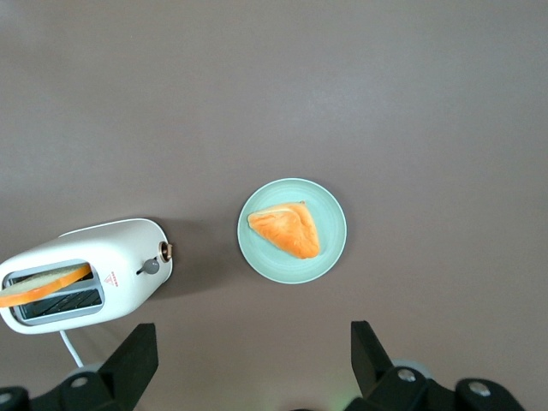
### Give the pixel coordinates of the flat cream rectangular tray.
can't see any flat cream rectangular tray

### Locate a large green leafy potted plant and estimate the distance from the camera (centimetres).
no large green leafy potted plant visible

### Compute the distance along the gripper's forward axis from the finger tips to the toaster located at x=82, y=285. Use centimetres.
32.3

